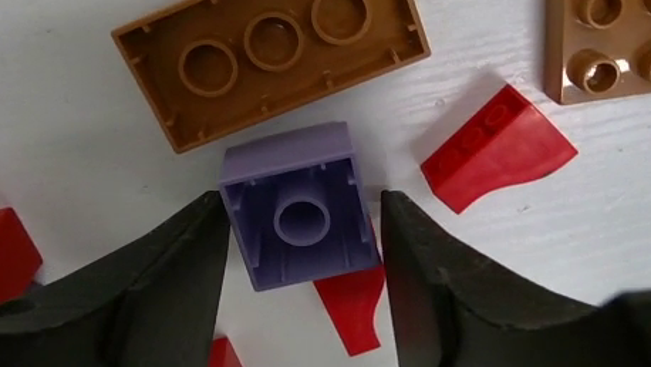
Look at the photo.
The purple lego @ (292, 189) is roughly 1.2 inches across.
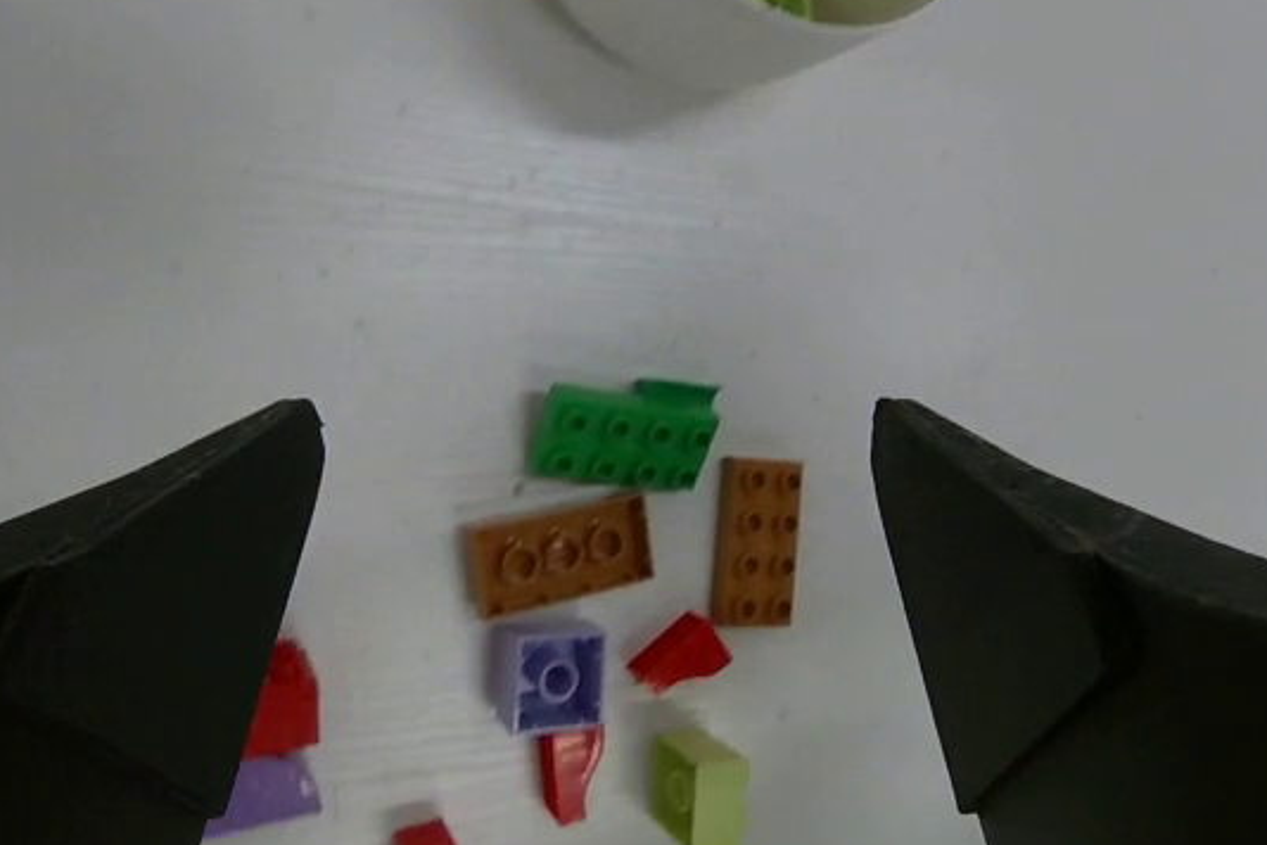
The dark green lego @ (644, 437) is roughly 1.3 inches across.
